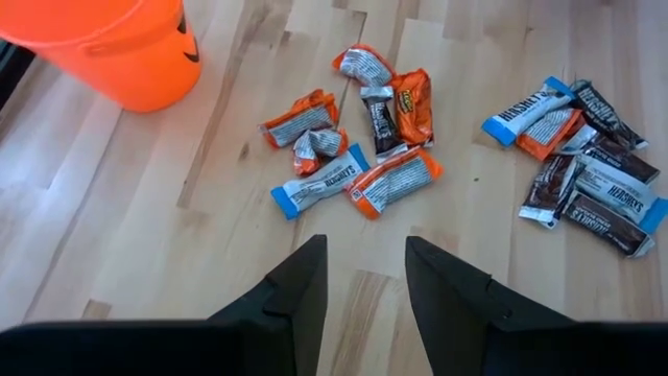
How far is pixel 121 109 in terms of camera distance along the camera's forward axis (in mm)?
355

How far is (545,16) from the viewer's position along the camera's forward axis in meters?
0.373

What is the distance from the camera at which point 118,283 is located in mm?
297

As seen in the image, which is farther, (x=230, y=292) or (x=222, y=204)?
(x=222, y=204)

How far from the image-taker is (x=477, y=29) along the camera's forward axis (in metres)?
0.371

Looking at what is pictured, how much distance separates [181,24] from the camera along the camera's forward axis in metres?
0.304

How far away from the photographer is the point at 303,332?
2.77 inches

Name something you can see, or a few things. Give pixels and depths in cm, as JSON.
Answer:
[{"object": "orange basket", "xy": [115, 47], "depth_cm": 25.5}]

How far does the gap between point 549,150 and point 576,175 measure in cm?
3.1

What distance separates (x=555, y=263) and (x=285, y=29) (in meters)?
0.359

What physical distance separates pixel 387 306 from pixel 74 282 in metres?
0.277

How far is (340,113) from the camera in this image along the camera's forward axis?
0.343m

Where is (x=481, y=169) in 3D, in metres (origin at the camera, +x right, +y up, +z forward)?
(0.136, 0.020, 0.318)

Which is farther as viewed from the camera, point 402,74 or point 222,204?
point 402,74

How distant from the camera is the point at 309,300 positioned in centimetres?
7.5

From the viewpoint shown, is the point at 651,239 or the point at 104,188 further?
the point at 104,188

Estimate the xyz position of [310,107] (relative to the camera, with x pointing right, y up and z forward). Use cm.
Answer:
(-2.5, 7.9, 32.0)

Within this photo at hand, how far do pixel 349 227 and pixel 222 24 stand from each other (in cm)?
27.8
